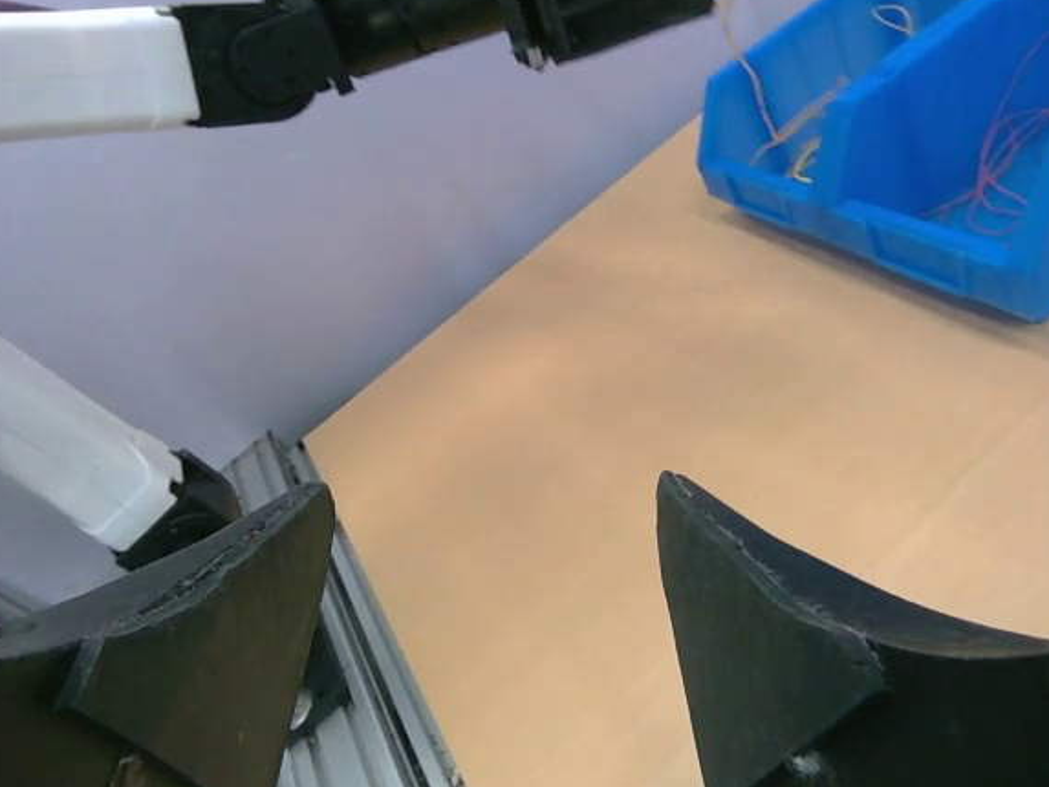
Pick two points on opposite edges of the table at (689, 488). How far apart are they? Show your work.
Physical span: about 41.4 cm
Opposite edges: (399, 640), (1008, 322)
Span in pixels = sqrt((1008 - 399)^2 + (640 - 322)^2) = 687 px
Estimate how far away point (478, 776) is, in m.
0.375
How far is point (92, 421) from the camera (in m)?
0.417
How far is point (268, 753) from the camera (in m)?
0.111
